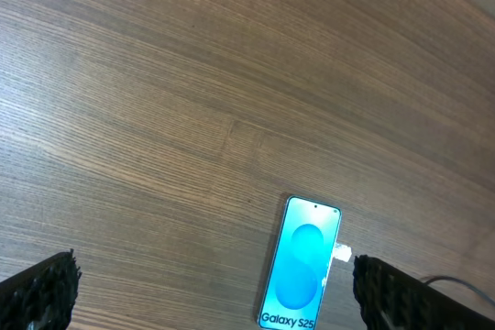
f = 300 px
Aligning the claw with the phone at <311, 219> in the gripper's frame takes 100 mm to the right and 127 mm down.
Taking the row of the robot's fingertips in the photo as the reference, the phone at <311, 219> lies above it.
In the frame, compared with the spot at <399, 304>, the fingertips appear higher.
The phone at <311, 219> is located 258 mm from the end effector's fingertips.
